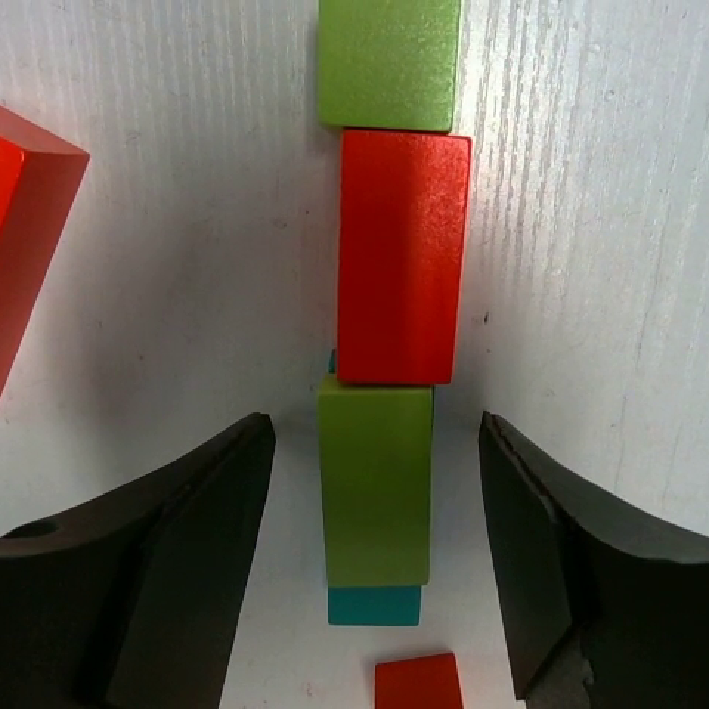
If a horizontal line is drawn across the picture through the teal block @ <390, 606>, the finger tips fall above it.
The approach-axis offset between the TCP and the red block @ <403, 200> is 1.2 centimetres.
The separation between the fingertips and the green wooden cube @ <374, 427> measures 2.5 centimetres.
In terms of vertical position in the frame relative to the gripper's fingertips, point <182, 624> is further down.
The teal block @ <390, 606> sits 15.3 centimetres from the camera.
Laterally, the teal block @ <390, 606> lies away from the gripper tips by 0.4 centimetres right.
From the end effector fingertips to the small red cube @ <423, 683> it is 8.1 centimetres.
